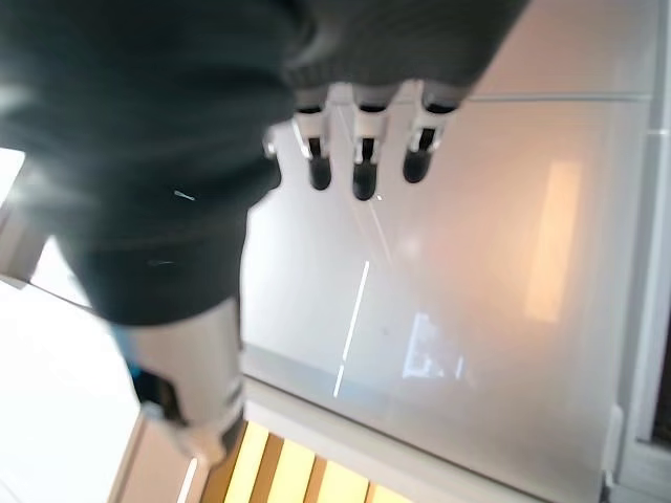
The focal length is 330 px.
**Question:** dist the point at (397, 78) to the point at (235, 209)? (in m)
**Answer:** Straight line: 0.048 meters.

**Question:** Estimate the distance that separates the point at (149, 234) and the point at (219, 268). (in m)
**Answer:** They're about 0.016 meters apart.

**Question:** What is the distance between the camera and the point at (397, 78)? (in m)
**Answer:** Close to 0.076 meters.

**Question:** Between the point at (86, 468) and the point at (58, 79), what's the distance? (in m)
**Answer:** 0.825 meters

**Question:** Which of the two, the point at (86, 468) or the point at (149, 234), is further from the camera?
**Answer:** That would be the point at (86, 468).

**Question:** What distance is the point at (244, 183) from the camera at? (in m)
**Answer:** About 0.065 meters.

